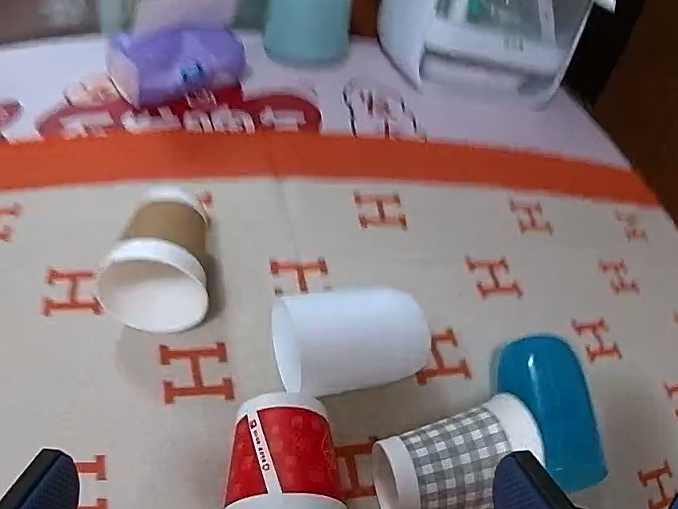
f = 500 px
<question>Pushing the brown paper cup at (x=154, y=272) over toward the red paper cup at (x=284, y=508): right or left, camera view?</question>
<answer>right</answer>
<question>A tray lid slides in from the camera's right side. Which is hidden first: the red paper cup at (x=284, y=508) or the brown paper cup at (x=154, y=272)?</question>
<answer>the red paper cup</answer>
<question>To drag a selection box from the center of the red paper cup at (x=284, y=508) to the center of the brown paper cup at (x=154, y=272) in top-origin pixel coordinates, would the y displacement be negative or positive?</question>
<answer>negative</answer>
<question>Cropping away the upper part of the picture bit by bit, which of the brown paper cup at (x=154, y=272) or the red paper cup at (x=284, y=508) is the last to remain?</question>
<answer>the red paper cup</answer>
